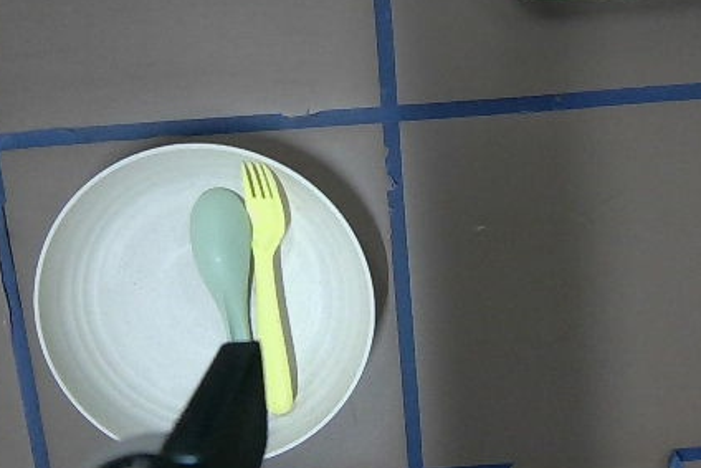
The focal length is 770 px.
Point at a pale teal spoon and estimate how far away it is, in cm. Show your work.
Pixel: (220, 229)
Endpoints: (220, 189), (220, 310)
Size in the image = 310 - 189 = 121 px
Real size ≈ 7.2 cm
Depth = focal length * real size / size in the image = 770 * 7.2 / 121 = 45.8 cm
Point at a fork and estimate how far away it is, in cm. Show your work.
Pixel: (265, 204)
Endpoints: (262, 164), (282, 413)
Size in the image = sqrt((282 - 262)^2 + (413 - 164)^2) = 250 px
Real size ≈ 15.6 cm
Depth = focal length * real size / size in the image = 770 * 15.6 / 250 = 48.0 cm
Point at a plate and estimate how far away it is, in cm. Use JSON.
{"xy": [129, 319], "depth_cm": 47.7}
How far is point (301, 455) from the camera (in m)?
0.50
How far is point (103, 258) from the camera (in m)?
0.46
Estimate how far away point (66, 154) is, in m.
0.46
